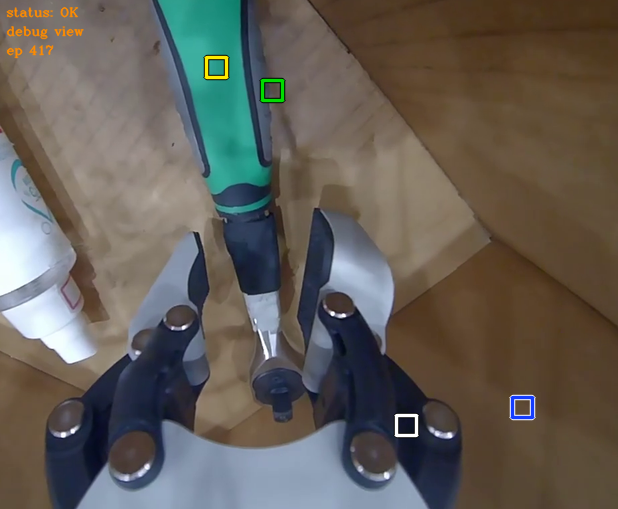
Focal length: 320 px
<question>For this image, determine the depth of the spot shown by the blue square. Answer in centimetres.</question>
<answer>12.6</answer>
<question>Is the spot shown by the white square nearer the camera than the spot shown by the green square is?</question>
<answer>Yes</answer>
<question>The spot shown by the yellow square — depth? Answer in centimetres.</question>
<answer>8.3</answer>
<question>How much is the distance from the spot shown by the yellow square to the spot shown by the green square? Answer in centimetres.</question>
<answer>3.5</answer>
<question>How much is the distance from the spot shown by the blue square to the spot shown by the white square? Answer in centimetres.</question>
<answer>7.7</answer>
